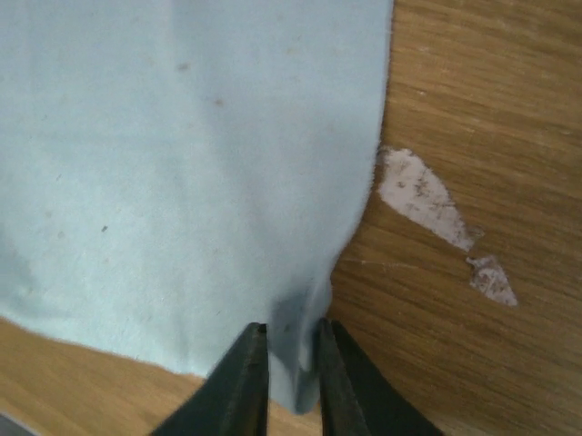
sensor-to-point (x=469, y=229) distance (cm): 8.2
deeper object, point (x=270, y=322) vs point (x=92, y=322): point (x=92, y=322)
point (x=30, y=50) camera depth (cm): 11.0
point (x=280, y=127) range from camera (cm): 9.1
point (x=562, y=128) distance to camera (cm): 7.4
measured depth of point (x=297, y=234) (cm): 9.3
